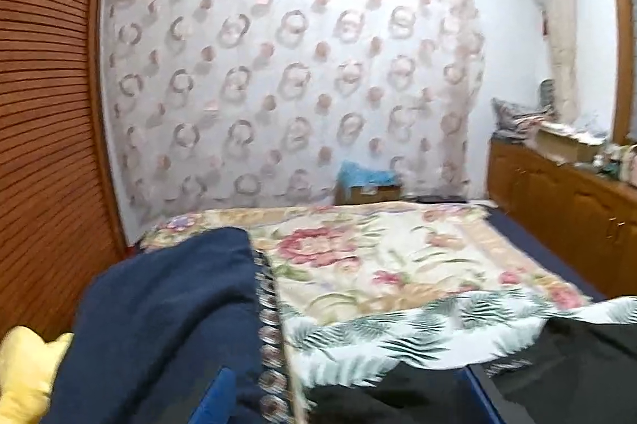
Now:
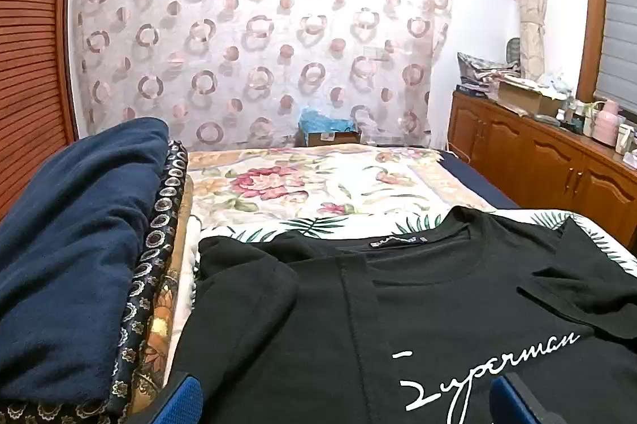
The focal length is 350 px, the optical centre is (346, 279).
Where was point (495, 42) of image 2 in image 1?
[527, 84]
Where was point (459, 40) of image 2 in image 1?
[493, 85]
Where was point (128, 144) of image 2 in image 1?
[215, 275]
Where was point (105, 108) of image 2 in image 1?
[139, 155]
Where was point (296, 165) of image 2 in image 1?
[343, 226]
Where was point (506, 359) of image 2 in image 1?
out of view
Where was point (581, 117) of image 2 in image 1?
[617, 162]
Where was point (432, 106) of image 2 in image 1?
[469, 155]
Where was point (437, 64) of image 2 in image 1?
[473, 111]
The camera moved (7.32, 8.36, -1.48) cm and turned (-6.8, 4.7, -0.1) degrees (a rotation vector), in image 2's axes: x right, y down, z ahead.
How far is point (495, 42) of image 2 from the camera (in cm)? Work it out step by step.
Match in image 1: (527, 84)
Lens distortion: too large to triangulate
Depth by eye ~ 185.2 cm
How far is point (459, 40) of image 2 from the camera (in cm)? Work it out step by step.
Match in image 1: (493, 85)
Lens distortion: too large to triangulate
Depth by eye ~ 181.8 cm
